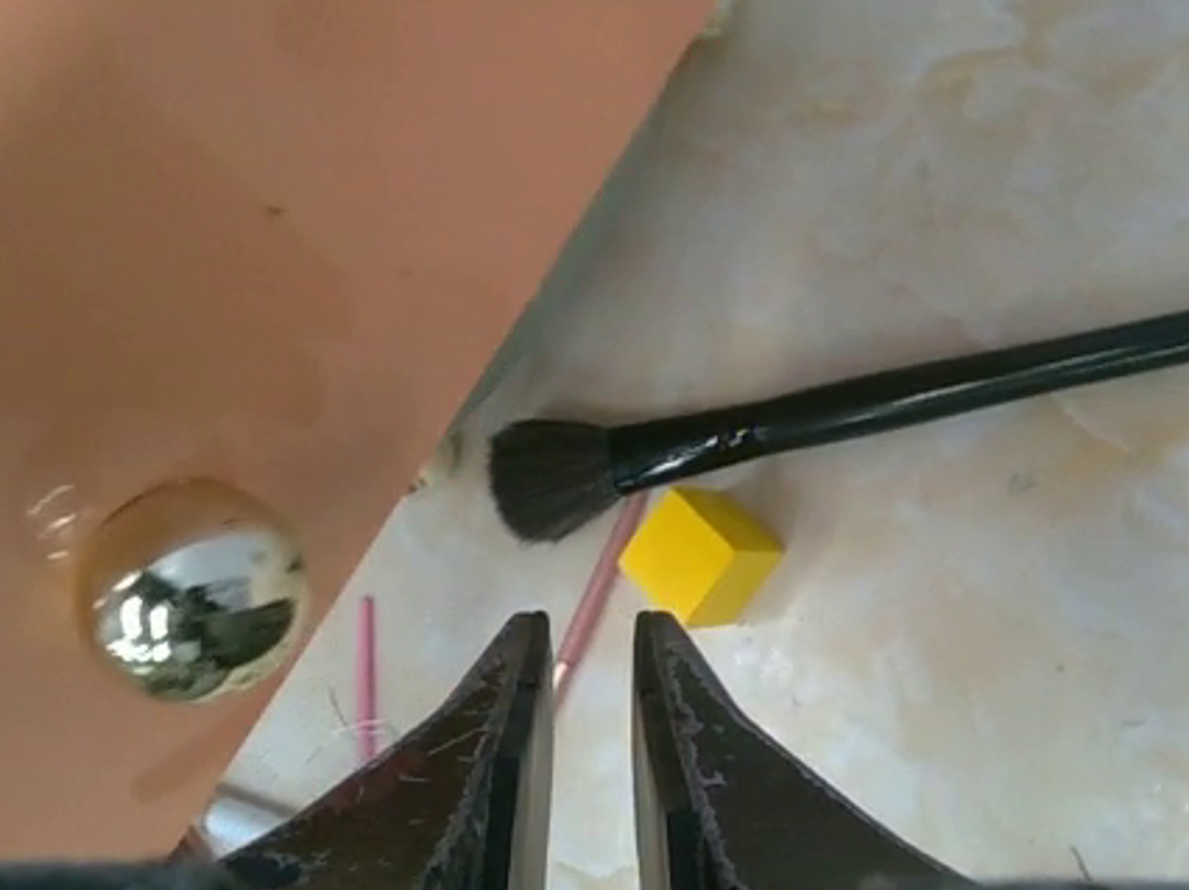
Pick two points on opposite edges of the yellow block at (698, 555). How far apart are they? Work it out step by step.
Real size: about 3.2 cm
Edge pixels: (645, 519), (751, 592)
Size in pixels = sqrt((751 - 645)^2 + (592 - 519)^2) = 129 px
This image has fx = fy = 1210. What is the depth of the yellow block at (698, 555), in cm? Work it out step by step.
Depth = focal length * real size / size in pixels = 1210 * 3.2 / 129 = 30.0 cm
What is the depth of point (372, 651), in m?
0.386
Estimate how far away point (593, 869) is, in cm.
33.2
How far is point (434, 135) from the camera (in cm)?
11.9
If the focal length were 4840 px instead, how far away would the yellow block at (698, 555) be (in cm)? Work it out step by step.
Depth = focal length * real size / size in pixels = 4840 * 3.2 / 129 = 120.1 cm
